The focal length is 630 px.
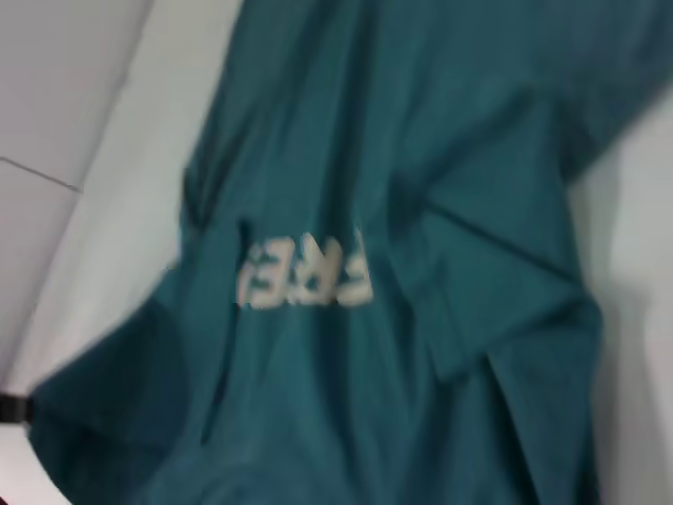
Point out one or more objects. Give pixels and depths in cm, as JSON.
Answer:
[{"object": "letters", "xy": [306, 271], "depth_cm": 41.1}, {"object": "shirt", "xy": [400, 274], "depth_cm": 33.8}]

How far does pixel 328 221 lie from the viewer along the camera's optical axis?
42.8 cm

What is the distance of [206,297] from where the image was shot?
1.731 ft

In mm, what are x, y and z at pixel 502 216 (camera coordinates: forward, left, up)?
(309, -77, 19)

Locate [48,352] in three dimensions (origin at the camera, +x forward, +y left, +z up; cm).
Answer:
(80.9, 36.9, -12.2)

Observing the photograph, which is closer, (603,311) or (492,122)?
(603,311)

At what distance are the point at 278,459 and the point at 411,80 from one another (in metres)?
0.26

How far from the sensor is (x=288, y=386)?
393mm

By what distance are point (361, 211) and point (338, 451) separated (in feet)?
0.49

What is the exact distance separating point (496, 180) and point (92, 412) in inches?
16.16

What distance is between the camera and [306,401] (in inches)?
14.66

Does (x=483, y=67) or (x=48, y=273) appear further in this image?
(x=48, y=273)

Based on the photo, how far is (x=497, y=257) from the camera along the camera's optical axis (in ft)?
0.98

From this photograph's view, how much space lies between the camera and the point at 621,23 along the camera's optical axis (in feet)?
1.03

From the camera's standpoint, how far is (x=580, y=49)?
0.33 meters

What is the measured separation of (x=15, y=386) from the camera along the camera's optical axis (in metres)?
0.87

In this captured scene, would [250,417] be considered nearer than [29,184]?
Yes

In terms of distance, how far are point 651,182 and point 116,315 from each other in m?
0.56
